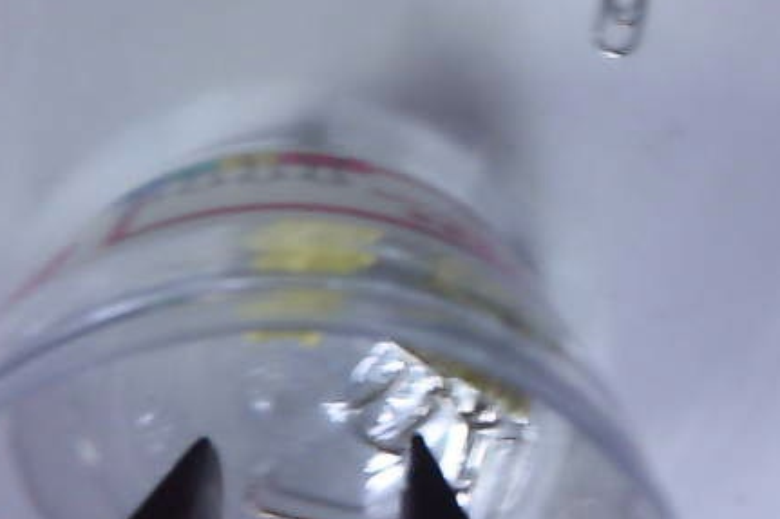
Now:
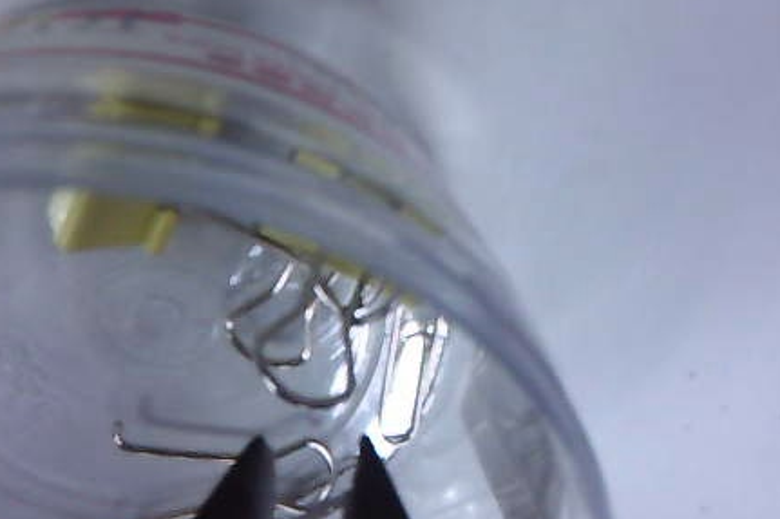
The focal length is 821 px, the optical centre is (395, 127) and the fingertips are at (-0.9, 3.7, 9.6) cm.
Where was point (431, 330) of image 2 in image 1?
[523, 436]
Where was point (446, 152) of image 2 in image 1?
[555, 291]
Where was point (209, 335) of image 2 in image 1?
[333, 420]
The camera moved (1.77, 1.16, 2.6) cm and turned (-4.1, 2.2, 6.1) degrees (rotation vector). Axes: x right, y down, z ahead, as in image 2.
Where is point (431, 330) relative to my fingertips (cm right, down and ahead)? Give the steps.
Match in image 1: (523, 436)
Lens distortion: small
With the camera's turn undone = (523, 436) rotated by (4.1, -2.2, -6.1) degrees = (516, 356)
Shift in x = 516 - 431 = 85 px
Pixels from centre = 516 - 395 = 121 px
Depth = (focal length * move right - pixels from centre * move ahead) / shift = (821 * 1.77 - 121 * 2.6) / 85 = (1453.17 - 314.6) / 85 = 1138.57 / 85 = 13.4 cm
Right of the camera = (x - centre x) * depth / focal length = (431 - 395) * 13.4 / 821 = 0.6 cm
Down from the camera = (y - centre y) * depth / focal length = (330 - 127) * 13.4 / 821 = 3.3 cm
From the fingertips = (right, down, depth) - fingertips = (0.6, 3.3, 13.4) - (-0.9, 3.7, 9.6) = (1.5, -0.4, 3.8) cm
Between the fingers? no
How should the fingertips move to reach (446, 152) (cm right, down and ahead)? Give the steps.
Match in image 1: (555, 291)
Lens distortion: small
With the camera's turn undone = (555, 291) rotated by (4.1, -2.2, -6.1) degrees = (534, 214)
Shift in x = 534 - 446 = 88 px
Pixels from centre = 534 - 395 = 139 px
Depth = (focal length * move right - pixels from centre * move ahead) / shift = (821 * 1.77 - 139 * 2.6) / 88 = (1453.17 - 361.4) / 88 = 1091.77 / 88 = 12.4 cm
Right of the camera = (x - centre x) * depth / focal length = (446 - 395) * 12.4 / 821 = 0.8 cm
Down from the camera = (y - centre y) * depth / focal length = (152 - 127) * 12.4 / 821 = 0.4 cm
From the fingertips = (right, down, depth) - fingertips = (0.8, 0.4, 12.4) - (-0.9, 3.7, 9.6) = (1.7, -3.3, 2.8) cm
Between the fingers? no
